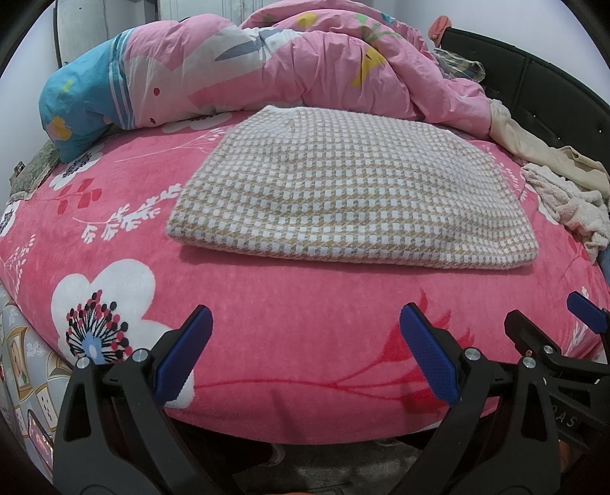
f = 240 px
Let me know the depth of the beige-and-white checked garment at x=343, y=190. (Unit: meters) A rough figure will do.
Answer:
0.24 meters.
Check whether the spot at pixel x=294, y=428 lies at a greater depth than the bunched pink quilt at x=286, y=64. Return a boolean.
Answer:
False
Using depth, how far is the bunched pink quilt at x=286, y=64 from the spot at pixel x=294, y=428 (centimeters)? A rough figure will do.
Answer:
57 centimeters.
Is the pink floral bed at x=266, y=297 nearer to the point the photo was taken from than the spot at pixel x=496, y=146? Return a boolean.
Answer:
True
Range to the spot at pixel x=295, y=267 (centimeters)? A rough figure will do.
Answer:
23 centimeters.
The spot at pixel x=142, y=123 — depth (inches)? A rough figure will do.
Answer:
17 inches.
